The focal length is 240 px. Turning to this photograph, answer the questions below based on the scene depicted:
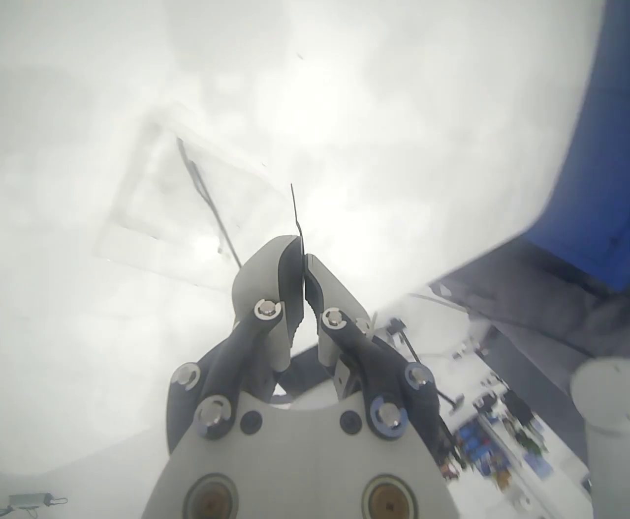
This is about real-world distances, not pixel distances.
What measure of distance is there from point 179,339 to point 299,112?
255 mm

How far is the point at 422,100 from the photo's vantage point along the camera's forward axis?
0.675ft

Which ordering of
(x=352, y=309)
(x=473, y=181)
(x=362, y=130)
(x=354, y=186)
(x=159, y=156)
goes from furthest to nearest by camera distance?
(x=473, y=181)
(x=354, y=186)
(x=362, y=130)
(x=159, y=156)
(x=352, y=309)

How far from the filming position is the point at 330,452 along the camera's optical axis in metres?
0.053

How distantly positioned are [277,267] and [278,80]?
14.7cm

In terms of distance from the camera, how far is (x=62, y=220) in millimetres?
156

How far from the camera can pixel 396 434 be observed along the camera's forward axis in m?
0.054

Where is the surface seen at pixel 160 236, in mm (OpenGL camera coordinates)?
(-118, 19, -188)

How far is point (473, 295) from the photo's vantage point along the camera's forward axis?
0.647 metres

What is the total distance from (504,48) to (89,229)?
0.400m

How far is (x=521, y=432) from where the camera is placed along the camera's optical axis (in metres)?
3.579

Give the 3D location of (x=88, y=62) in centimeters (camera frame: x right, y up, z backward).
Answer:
(-12.3, 11.2, -11.8)

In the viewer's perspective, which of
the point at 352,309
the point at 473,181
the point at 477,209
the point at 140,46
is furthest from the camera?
the point at 477,209

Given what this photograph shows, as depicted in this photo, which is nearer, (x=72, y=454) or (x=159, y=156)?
(x=159, y=156)

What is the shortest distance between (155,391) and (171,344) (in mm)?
93

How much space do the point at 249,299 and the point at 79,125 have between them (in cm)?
16.1

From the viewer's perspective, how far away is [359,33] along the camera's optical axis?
15.9 centimetres

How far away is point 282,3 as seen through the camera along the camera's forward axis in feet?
0.443

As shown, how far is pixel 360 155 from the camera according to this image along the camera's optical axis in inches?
8.43

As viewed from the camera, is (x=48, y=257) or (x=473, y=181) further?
(x=473, y=181)

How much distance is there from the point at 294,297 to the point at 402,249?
0.257 meters

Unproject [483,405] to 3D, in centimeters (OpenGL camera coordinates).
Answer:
(305.1, -252.3, -384.0)
